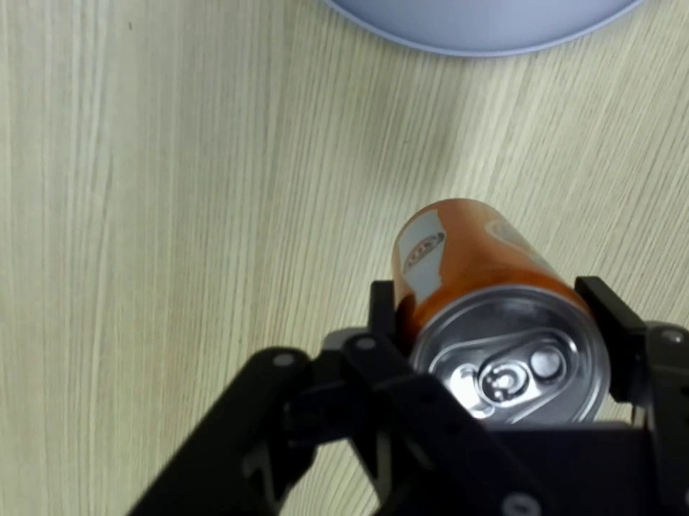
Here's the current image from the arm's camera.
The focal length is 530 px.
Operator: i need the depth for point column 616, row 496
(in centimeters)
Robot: Approximately 7.9 centimeters.
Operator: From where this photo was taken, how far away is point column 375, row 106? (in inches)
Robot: Approximately 11.3 inches.
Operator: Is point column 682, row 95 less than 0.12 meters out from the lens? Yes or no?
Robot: No.
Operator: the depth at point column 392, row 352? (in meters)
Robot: Approximately 0.120 meters.
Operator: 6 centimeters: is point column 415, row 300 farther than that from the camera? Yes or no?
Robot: Yes.
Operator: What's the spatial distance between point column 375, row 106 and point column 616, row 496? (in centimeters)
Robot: Approximately 24.2 centimeters.
